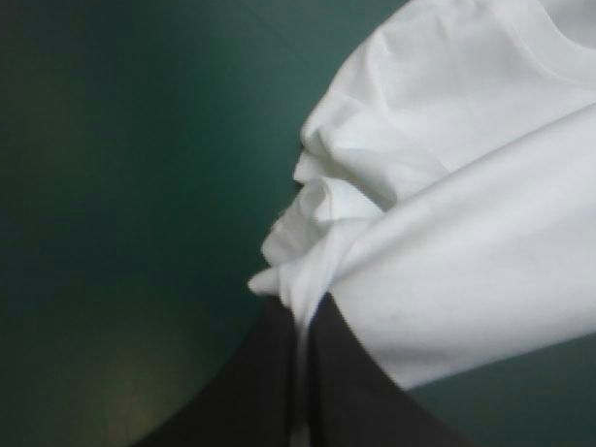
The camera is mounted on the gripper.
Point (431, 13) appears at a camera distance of 0.258 m.
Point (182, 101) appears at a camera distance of 0.292 m.
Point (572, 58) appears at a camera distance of 0.246 m.
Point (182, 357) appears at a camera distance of 0.270 m.
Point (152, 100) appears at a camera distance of 0.293 m.
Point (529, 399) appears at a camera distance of 0.257 m.
